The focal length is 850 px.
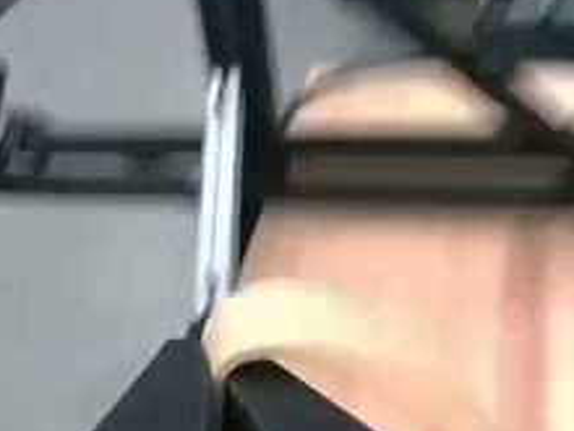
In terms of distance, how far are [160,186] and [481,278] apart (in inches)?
9.20

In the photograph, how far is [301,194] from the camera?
2.000ft

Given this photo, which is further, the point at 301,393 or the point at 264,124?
the point at 264,124

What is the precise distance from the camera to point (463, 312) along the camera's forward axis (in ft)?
1.693

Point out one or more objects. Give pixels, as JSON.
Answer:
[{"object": "tan band", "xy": [280, 319]}]

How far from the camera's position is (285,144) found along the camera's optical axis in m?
0.618

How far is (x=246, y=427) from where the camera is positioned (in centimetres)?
8.4

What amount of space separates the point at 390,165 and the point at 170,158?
0.159 m

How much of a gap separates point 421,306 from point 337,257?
0.068 meters

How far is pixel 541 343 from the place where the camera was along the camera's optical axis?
1.614ft

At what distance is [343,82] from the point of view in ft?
2.304

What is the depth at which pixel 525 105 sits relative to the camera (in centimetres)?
55.0

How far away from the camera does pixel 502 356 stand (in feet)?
1.599

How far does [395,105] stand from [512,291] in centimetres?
19.4

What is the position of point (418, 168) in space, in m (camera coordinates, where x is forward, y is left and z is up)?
(0.600, -0.086, 0.032)

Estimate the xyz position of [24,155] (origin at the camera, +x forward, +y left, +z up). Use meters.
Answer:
(0.652, 0.210, 0.049)

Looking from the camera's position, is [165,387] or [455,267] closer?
[165,387]
